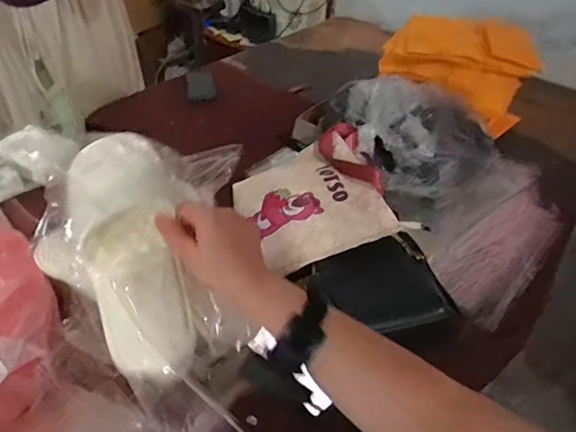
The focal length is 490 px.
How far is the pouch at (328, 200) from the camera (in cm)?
81.8
